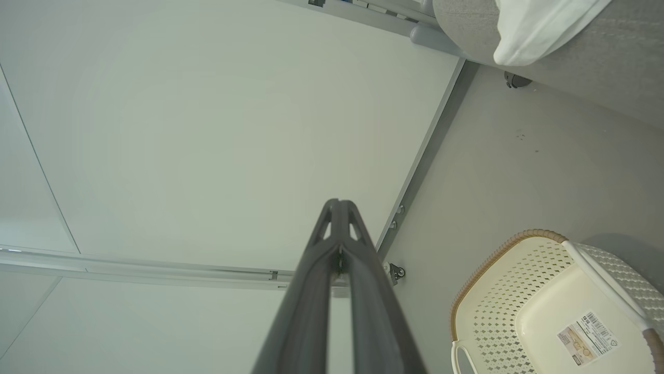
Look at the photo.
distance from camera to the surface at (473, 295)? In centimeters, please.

Roughly 47.6 centimeters.

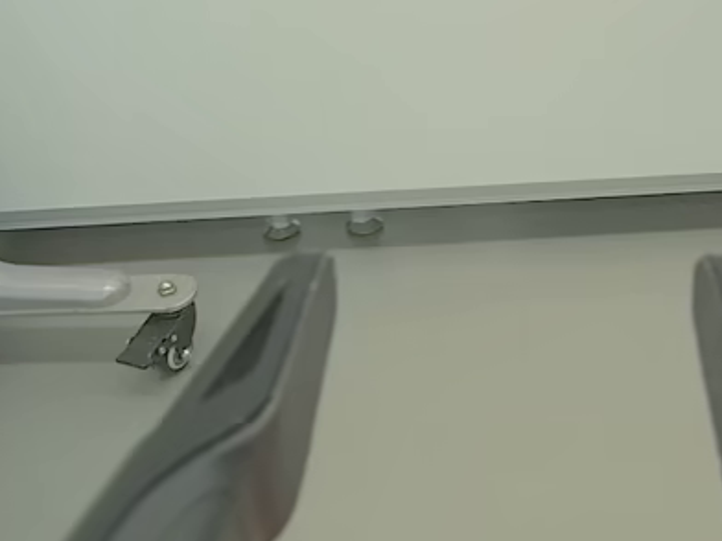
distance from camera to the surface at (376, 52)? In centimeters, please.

Roughly 77.8 centimeters.

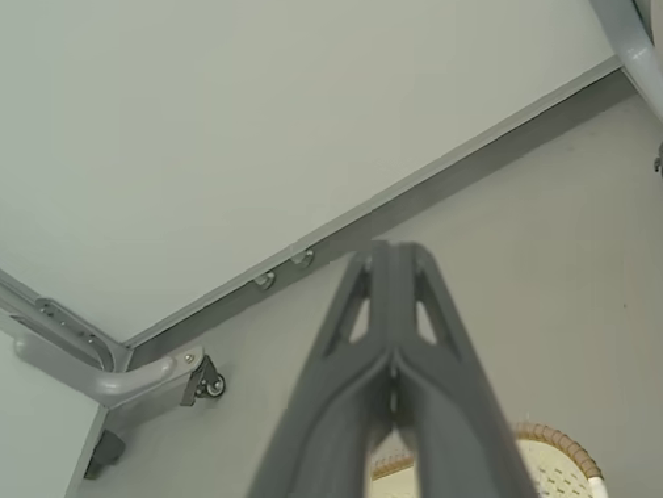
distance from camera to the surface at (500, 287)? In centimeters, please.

Roughly 77.4 centimeters.

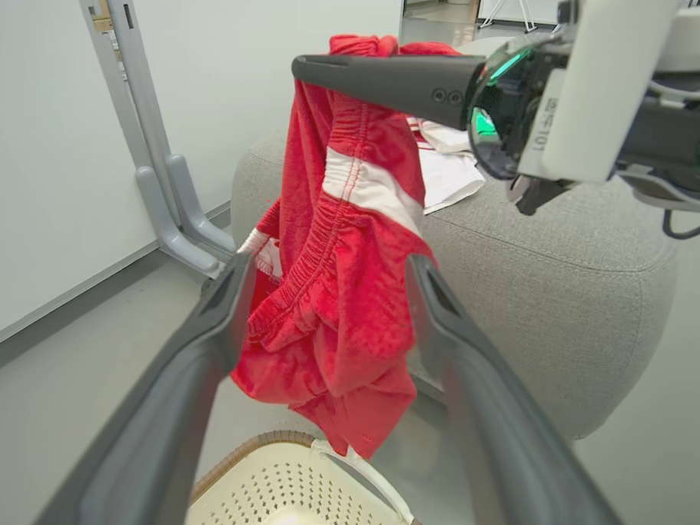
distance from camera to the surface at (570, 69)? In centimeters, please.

Roughly 10.8 centimeters.

